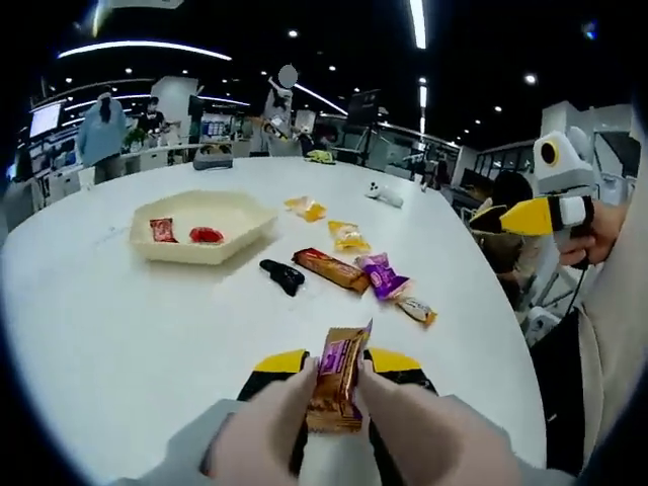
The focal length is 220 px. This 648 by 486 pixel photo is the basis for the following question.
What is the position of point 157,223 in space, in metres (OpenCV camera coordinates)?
(-0.236, -0.037, 0.218)

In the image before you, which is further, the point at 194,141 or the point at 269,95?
the point at 194,141

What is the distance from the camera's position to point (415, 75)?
2.756m

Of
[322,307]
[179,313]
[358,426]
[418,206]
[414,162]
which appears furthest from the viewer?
[414,162]

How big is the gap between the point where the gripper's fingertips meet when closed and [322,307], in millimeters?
63

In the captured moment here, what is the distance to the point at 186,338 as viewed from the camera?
121 millimetres

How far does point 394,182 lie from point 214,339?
1.272 meters

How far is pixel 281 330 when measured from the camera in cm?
15.5

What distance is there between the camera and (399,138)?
520.6 cm

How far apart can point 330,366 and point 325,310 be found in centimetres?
8.1

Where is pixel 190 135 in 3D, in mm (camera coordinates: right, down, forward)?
(-2358, -1943, 2633)

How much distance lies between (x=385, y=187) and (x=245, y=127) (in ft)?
17.596

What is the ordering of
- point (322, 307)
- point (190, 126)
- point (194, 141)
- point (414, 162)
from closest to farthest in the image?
point (322, 307) < point (190, 126) < point (194, 141) < point (414, 162)

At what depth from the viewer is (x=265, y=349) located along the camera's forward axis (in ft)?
0.444

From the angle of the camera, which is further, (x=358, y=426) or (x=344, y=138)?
(x=344, y=138)

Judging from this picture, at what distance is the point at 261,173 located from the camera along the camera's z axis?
0.705 m

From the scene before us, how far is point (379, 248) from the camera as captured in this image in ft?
1.061

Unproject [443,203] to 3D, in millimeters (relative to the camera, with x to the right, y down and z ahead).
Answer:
(612, -259, 1026)

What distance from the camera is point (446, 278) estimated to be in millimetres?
279

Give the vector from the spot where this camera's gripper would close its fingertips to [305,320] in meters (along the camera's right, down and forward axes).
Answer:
(-0.019, 0.007, 0.045)

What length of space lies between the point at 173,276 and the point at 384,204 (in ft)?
1.874

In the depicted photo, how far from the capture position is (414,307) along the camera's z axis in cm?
19.3

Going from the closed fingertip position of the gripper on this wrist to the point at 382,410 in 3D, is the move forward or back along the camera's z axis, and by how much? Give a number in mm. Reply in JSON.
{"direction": "back", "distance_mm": 57}

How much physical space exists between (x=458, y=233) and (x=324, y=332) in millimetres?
525

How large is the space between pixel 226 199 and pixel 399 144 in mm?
6056

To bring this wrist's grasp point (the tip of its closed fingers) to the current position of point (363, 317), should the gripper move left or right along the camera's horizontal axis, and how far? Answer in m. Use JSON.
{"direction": "right", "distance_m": 0.032}
